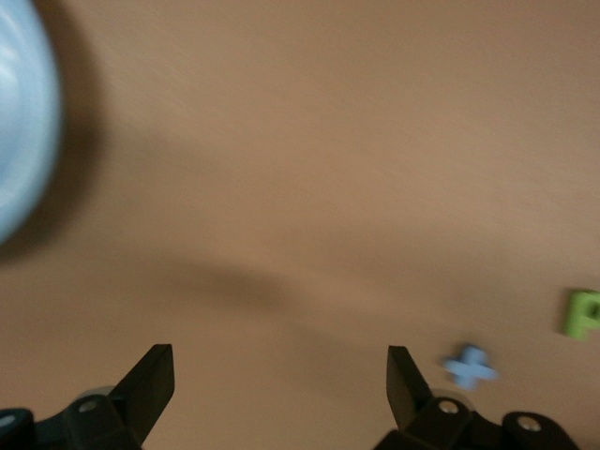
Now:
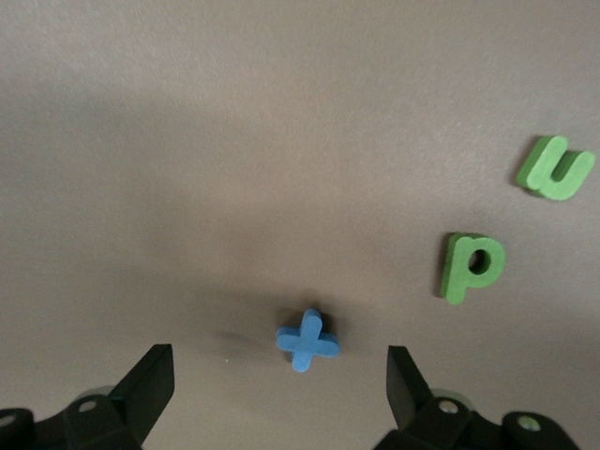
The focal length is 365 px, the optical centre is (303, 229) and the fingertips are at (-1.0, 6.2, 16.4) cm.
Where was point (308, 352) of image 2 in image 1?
[473, 376]
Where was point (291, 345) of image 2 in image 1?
[456, 370]
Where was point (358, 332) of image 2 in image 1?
[503, 360]
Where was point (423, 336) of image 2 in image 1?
[551, 363]
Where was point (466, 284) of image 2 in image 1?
[587, 326]
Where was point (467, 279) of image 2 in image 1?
[588, 323]
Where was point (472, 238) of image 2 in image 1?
[591, 294]
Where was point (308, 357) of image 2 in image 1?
[473, 379]
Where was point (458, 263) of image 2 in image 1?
[580, 311]
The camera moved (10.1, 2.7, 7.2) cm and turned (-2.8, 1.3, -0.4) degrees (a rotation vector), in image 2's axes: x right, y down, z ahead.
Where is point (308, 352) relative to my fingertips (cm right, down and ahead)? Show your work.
Match in image 1: (473, 376)
Lens distortion: small
Without the rotation = (473, 376) rotated by (2.8, -1.3, 0.4) degrees = (459, 355)
Disparity in x = 459 − 308 = 151 px
Pixels from centre = 459 − 303 = 156 px
Depth = (focal length × move right − pixels from centre × move ahead) / disparity = (365 × 10.1 − 156 × 7.2) / 151 = (3686.5 − 1123.2) / 151 = 2563.3 / 151 = 17.0 cm
Right of the camera = (x − centre x) × depth / focal length = (308 − 303) × 17.0 / 365 = 0.2 cm
Down from the camera = (y − centre y) × depth / focal length = (352 − 229) × 17.0 / 365 = 5.7 cm
From the fingertips = (right, down, depth) − fingertips = (0.2, 5.7, 17.0) − (-1.0, 6.2, 16.4) = (1.2, -0.5, 0.6) cm
Between the fingers? maybe
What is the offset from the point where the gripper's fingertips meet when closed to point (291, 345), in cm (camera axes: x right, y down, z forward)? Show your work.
Match in image 1: (456, 370)
Lens distortion: small
Without the rotation = (456, 370) rotated by (2.8, -1.3, 0.4) degrees = (443, 350)
Disparity in x = 443 − 291 = 152 px
Pixels from centre = 443 − 303 = 140 px
Depth = (focal length × move right − pixels from centre × move ahead) / disparity = (365 × 10.1 − 140 × 7.2) / 152 = (3686.5 − 1008) / 152 = 2678.5 / 152 = 17.6 cm
Right of the camera = (x − centre x) × depth / focal length = (291 − 303) × 17.6 / 365 = -0.6 cm
Down from the camera = (y − centre y) × depth / focal length = (345 − 229) × 17.6 / 365 = 5.6 cm
From the fingertips = (right, down, depth) − fingertips = (-0.6, 5.6, 17.6) − (-1.0, 6.2, 16.4) = (0.4, -0.6, 1.2) cm
Between the fingers? maybe
